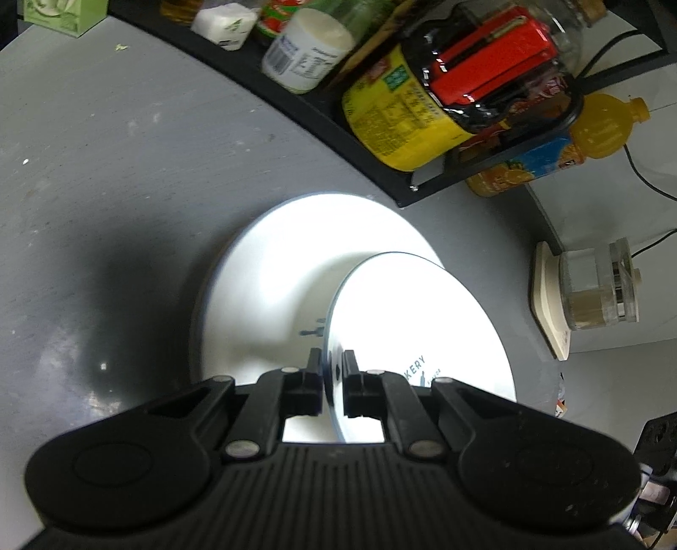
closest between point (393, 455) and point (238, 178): Point (393, 455).
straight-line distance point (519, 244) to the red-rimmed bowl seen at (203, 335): Not in this picture.
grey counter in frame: Yes.
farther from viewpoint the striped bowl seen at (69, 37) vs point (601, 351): Not in frame.
